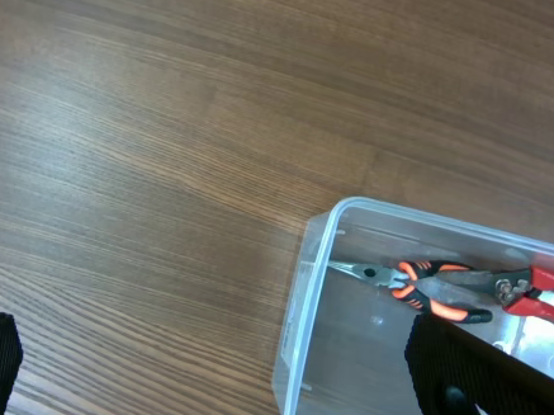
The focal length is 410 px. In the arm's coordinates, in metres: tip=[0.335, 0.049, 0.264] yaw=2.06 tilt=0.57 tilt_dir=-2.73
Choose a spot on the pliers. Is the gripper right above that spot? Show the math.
Pliers: at (514, 287)
Going straight down, the gripper lands at: (200, 260)
Gap right in the picture ≈ 0.275 m
Gap up in the picture ≈ -0.020 m
Picture right, in the arm's axes = (cos(yaw), sin(yaw)) = (cos(2.06), sin(2.06)) = (-0.470, 0.883)
Picture up, in the arm's axes = (-sin(yaw), cos(yaw)) = (-0.883, -0.470)
Move = gap right * picture right + gap up * picture up = 0.275 * (-0.470, 0.883) + (-0.020) * (-0.883, -0.470) = (-0.112, 0.252) m
Target = tip + move = (0.335, 0.049) + (-0.112, 0.252) = (0.223, 0.301) m
Length of the move = sqrt((-0.112)^2 + 0.252^2) = 0.276 m
Lined up (within 0.02 m)? 0.276 >= 0.02, so no
